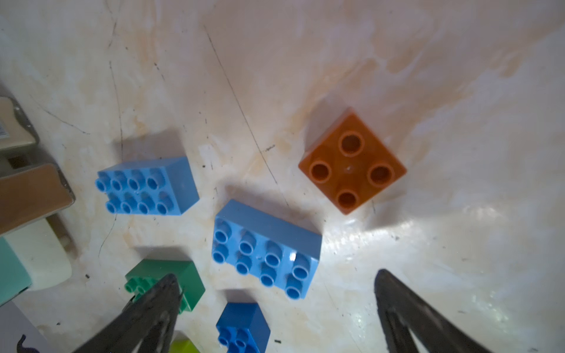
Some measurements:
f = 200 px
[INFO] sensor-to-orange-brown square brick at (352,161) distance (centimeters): 8.2
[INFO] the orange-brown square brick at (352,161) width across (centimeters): 3.1
